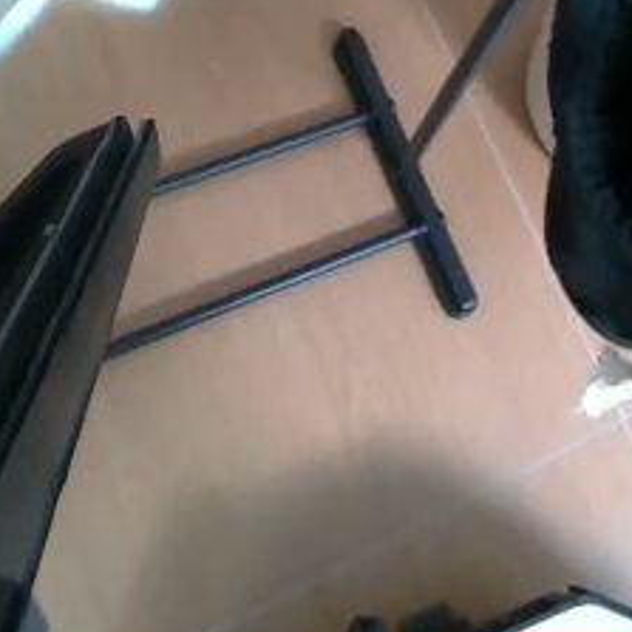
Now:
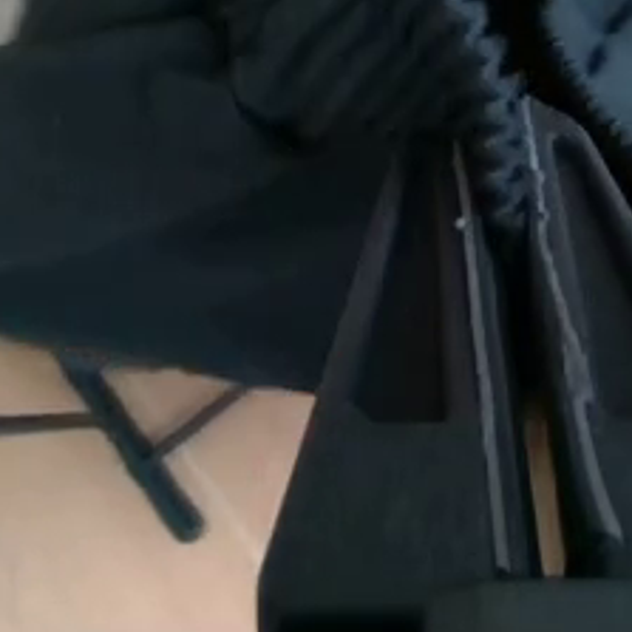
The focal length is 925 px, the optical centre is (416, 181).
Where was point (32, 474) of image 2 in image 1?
out of view
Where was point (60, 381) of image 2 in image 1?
out of view
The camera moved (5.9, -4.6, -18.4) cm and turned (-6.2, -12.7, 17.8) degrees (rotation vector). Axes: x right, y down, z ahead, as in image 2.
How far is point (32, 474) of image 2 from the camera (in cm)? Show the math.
Match in image 1: out of view, so can't triangulate
Estimated depth ≈ 134.7 cm
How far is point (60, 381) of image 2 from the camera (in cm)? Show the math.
Match in image 1: out of view, so can't triangulate
Estimated depth ≈ 135.5 cm
